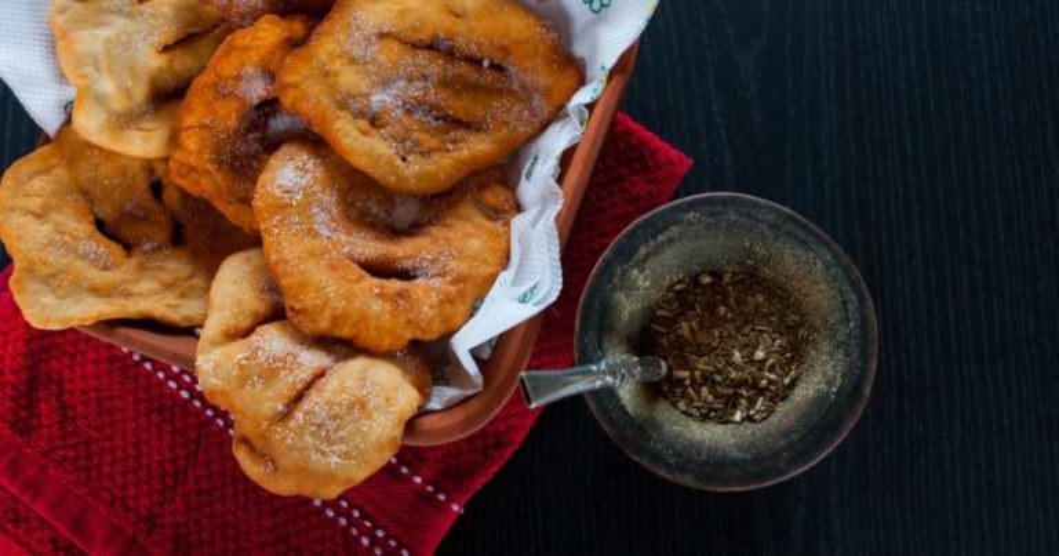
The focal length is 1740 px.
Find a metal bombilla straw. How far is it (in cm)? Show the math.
Location: (589, 378)
Edge pixels: (523, 391), (668, 366)
Size in the image = sqrt((668 - 523)**2 + (391 - 366)**2) = 147 px
Physical size ~ 5.0 cm
Depth = focal length * physical size / size in the image = 1740 * 5.0 / 147 = 59.2 cm
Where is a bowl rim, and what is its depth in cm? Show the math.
Location: (844, 269)
Edge pixels: (604, 253), (866, 402)
Size in the image = sqrt((866 - 604)**2 + (402 - 253)**2) = 301 px
Physical size ~ 10.6 cm
Depth = focal length * physical size / size in the image = 1740 * 10.6 / 301 = 61.3 cm
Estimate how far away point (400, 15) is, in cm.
59.8
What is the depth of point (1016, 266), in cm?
68.4
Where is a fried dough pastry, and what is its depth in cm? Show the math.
Location: (378, 247)
Edge pixels: (259, 222), (499, 269)
Size in the image = sqrt((499 - 259)**2 + (269 - 222)**2) = 245 px
Physical size ~ 8.3 cm
Depth = focal length * physical size / size in the image = 1740 * 8.3 / 245 = 58.9 cm
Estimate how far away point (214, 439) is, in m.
0.678
